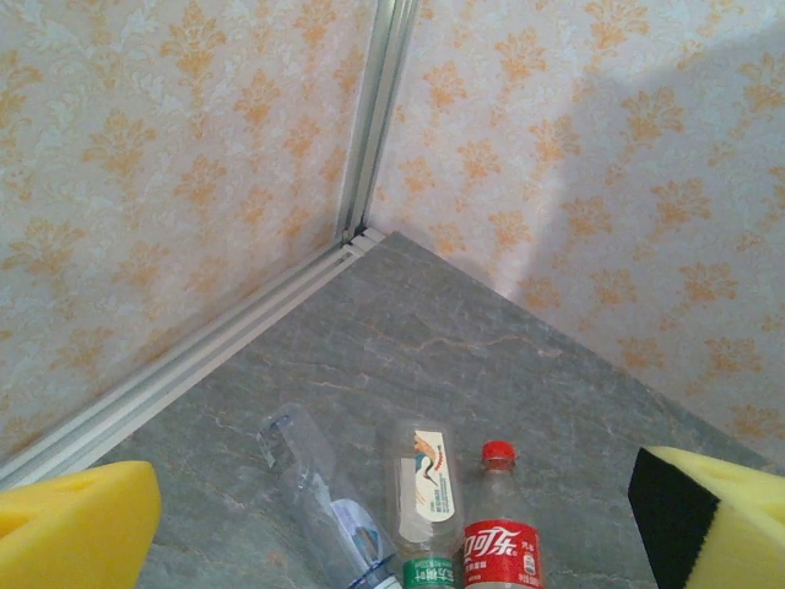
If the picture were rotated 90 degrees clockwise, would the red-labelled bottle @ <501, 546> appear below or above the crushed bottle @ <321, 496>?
below

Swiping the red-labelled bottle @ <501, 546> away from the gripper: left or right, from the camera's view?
right

